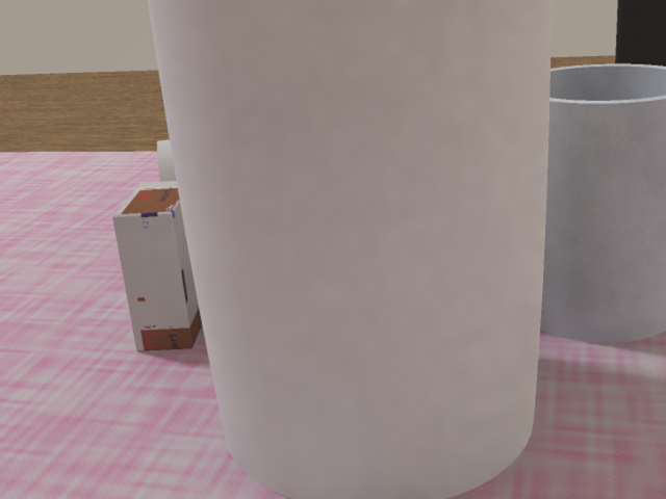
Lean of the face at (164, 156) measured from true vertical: 59 degrees
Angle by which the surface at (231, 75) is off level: 90 degrees
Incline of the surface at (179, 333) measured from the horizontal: 90 degrees
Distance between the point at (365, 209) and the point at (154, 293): 0.170 m
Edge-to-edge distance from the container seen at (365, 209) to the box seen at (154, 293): 0.039 m
